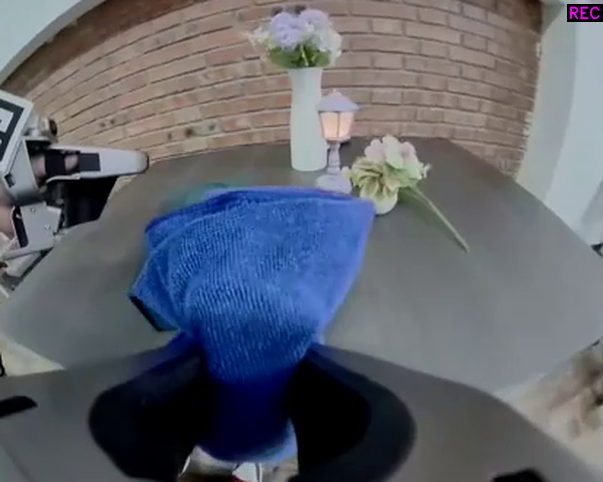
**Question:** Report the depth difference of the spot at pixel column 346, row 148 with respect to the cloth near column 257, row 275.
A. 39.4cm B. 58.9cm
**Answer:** B.

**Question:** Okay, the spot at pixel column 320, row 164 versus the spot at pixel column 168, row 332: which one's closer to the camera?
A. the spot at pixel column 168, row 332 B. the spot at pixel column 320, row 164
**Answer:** A.

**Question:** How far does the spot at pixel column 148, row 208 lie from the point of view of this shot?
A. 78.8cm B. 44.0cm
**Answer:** B.

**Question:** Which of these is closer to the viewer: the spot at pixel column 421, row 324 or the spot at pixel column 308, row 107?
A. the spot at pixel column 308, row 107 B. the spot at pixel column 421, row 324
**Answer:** B.

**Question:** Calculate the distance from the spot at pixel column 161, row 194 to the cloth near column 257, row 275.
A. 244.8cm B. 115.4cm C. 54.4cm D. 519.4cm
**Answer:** C.

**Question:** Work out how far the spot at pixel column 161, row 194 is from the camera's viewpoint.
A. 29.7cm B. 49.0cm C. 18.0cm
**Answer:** B.

